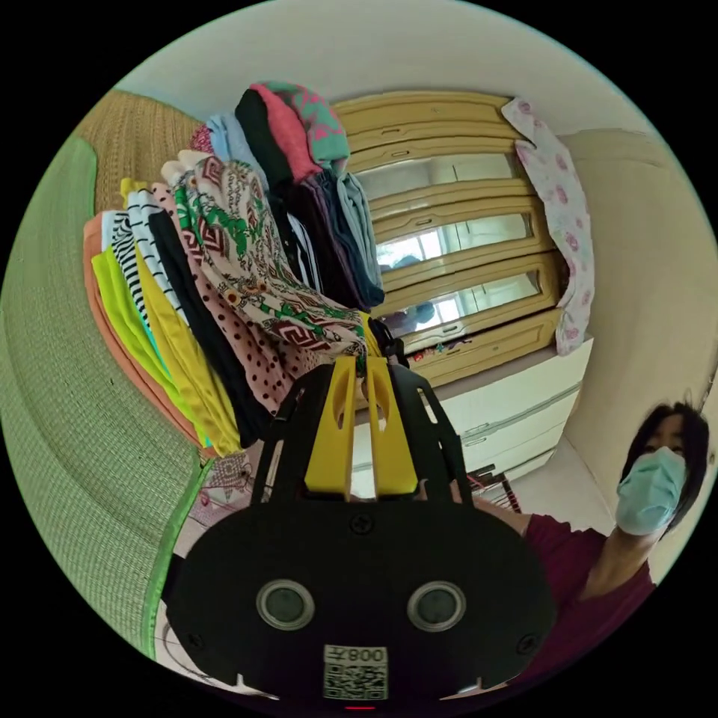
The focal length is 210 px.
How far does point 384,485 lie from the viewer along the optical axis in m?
0.062

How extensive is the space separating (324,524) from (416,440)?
4.4cm

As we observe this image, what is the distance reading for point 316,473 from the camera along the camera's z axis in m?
0.064

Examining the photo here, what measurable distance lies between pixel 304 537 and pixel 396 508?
0.087ft

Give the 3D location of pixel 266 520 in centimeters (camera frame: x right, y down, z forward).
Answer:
(-2.7, 4.4, 4.6)

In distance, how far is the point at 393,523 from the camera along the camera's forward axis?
4.6 centimetres

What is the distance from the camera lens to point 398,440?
0.248 ft

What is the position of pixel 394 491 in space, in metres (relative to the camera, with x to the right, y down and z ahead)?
(0.010, 0.041, 0.061)

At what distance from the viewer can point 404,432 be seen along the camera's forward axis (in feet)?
0.256

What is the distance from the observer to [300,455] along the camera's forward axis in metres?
0.069

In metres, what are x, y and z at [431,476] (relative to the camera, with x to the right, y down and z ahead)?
(0.023, 0.038, 0.063)

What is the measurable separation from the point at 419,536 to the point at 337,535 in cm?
2.2

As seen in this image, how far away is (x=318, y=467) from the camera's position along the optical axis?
66mm

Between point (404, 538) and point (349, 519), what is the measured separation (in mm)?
16

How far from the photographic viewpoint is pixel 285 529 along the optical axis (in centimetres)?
4.4

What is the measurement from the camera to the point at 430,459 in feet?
0.223
